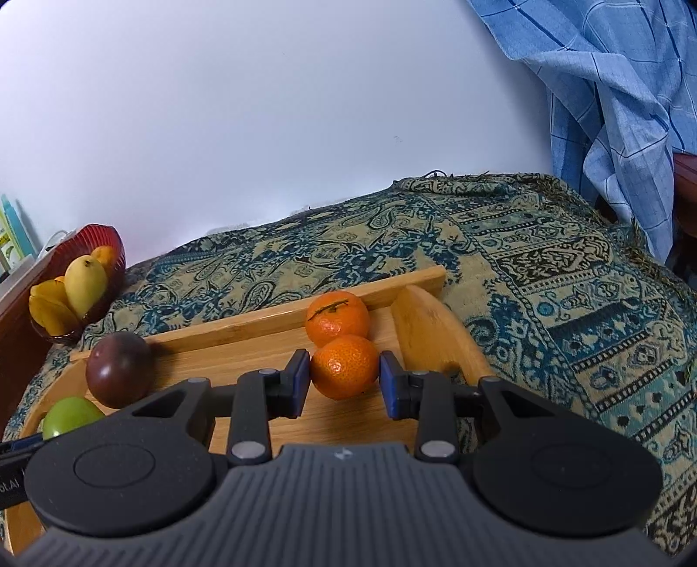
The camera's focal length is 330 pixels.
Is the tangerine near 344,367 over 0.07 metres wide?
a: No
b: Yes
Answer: a
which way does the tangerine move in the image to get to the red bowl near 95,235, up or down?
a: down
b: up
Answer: b
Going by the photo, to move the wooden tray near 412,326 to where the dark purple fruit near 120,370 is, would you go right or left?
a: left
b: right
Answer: a
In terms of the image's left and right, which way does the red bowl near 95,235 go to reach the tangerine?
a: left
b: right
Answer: b
